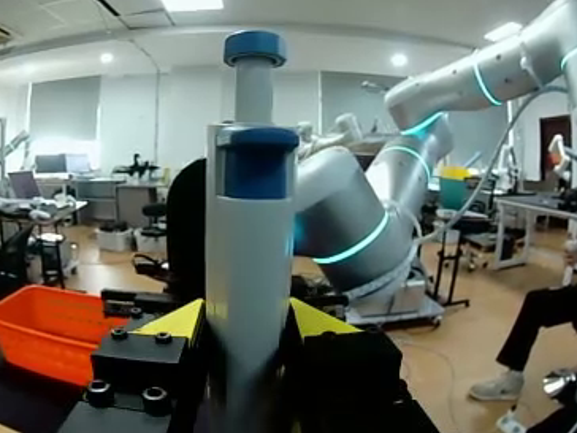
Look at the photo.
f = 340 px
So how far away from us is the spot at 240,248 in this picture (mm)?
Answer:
87 millimetres
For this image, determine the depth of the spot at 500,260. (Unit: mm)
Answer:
3085 millimetres
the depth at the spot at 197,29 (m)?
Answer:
3.232 metres
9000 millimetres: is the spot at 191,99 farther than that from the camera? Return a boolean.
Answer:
false
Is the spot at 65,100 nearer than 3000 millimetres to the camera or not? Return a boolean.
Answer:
false
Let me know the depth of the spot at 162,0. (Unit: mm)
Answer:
2508 millimetres
